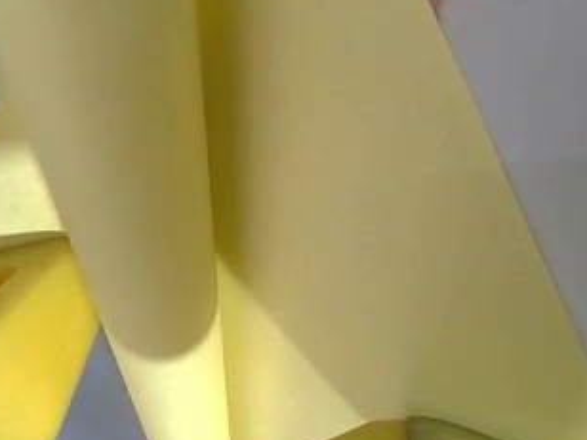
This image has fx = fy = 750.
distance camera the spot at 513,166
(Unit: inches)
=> Around 2.5 in.
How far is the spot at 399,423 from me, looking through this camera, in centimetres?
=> Roughly 8.9 cm.
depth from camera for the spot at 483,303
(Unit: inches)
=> Estimated at 2.9 in.
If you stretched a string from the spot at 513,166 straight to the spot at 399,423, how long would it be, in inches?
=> Best guess: 1.5 in.
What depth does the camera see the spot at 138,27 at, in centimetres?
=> Somewhere near 7.9 cm.
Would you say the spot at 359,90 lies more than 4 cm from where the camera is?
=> yes
